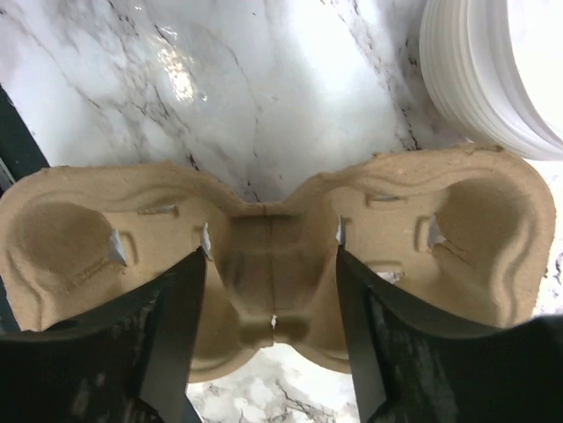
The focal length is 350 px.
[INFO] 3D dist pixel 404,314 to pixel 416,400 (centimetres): 2.0
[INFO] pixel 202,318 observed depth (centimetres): 17.0
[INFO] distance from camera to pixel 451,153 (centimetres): 11.6
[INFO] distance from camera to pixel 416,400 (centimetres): 6.2
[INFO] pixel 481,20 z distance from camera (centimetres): 9.1
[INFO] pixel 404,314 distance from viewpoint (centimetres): 7.9
